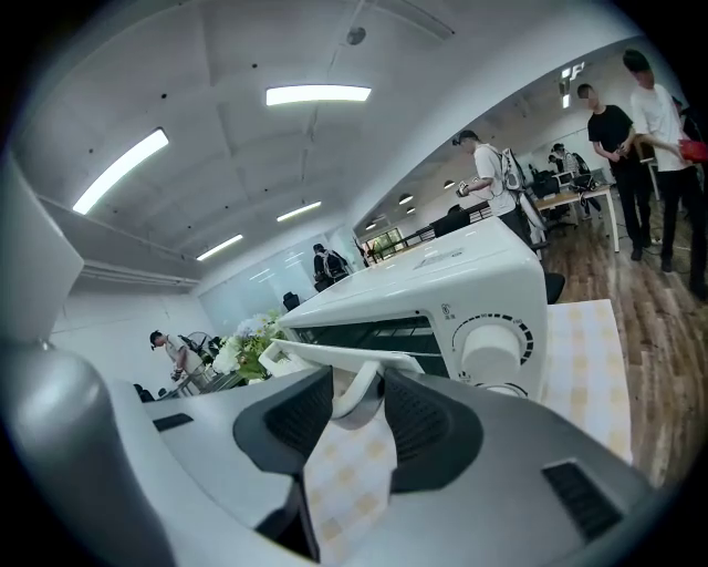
Q: Is the white door handle near (360, 392) less than 0.05 metres out from the lens?
a. Yes b. No
A: b. No
Q: Camera distance of pixel (482, 302), in metres? A rough figure will do.
A: 0.1 metres.
Q: What's the distance between pixel (305, 217) and pixel (482, 302)?
a. 3.6 metres b. 6.9 metres
A: b. 6.9 metres
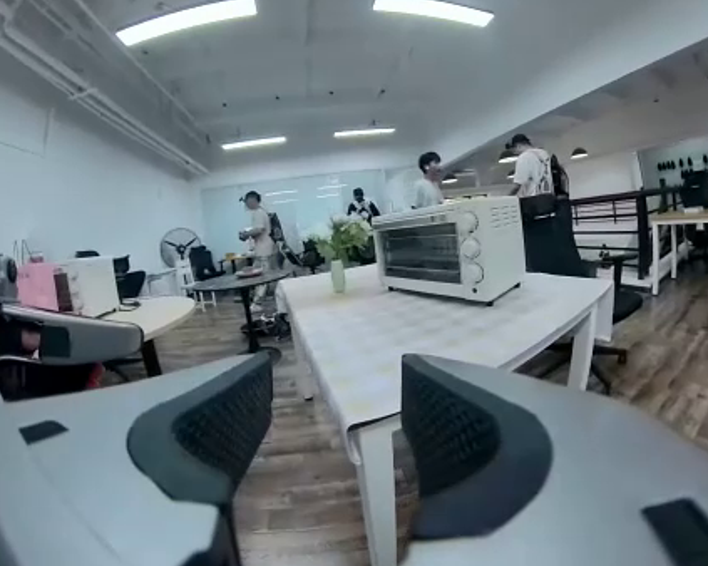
Q: Is the oven near (447, 245) less than 0.44 metres out from the lens?
a. No b. Yes
A: a. No
Q: Camera distance of pixel (509, 129)?
a. 2.7 metres b. 8.2 metres c. 5.7 metres d. 3.9 metres
A: d. 3.9 metres
Q: What's the distance between pixel (509, 129) and the oven near (447, 245)?
a. 2.7 metres b. 4.9 metres
A: b. 4.9 metres
